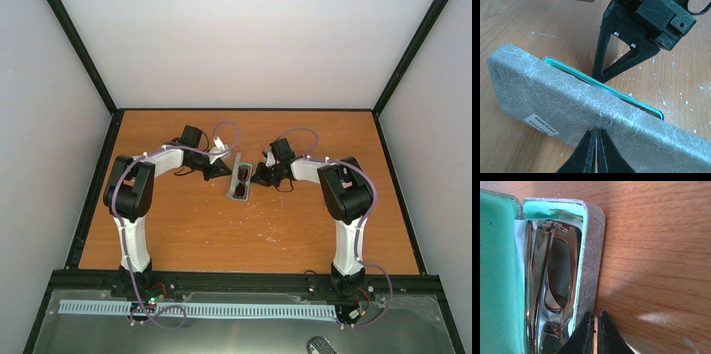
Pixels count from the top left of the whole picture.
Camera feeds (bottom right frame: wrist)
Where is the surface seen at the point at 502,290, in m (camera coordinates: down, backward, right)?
(0.017, -0.111, -0.070)

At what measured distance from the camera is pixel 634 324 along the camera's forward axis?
0.274ft

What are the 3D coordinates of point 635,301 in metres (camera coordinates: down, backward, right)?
(0.018, -0.081, 0.021)

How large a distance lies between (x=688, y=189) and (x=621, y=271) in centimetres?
4.6

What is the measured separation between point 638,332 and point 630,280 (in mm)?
29

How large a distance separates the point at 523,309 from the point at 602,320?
0.244 feet

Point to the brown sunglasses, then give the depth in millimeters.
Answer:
(550,290), 97 millimeters

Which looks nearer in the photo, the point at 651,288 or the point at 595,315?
the point at 651,288

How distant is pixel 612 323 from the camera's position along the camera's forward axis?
0.075 m

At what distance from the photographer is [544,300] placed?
9.9cm

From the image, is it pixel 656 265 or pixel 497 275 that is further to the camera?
pixel 497 275

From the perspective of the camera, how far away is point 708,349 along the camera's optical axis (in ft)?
0.205

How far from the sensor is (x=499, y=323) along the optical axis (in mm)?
114

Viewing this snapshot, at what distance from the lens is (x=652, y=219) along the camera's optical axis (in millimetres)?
67

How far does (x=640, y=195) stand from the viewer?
6.9 cm

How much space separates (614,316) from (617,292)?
1.6 centimetres

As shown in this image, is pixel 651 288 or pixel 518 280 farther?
pixel 518 280

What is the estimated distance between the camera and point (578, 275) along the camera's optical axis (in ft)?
0.266
